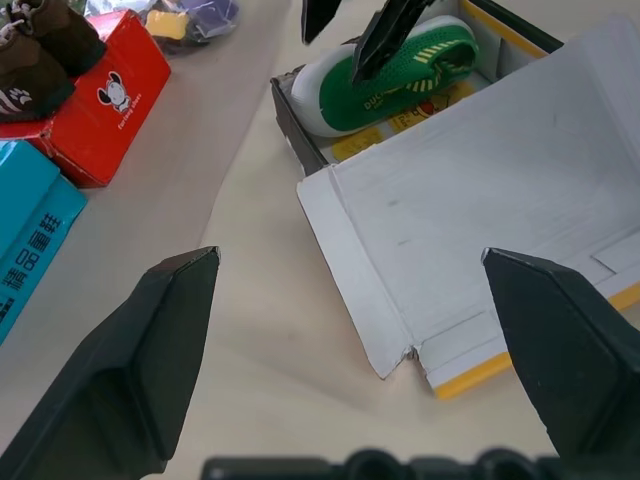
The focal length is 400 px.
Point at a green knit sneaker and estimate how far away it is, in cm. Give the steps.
Location: (436, 55)
Edges: (296, 112), (471, 33)
Span in the image = √((471 - 296)² + (112 - 33)²) = 192 px
Actual span ≈ 13.6 cm
Distance = focal length × actual span / span in the image = 400 × 13.6 / 192 = 28.3 cm
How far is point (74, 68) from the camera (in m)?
0.352
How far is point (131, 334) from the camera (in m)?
0.063
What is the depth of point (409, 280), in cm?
21.1
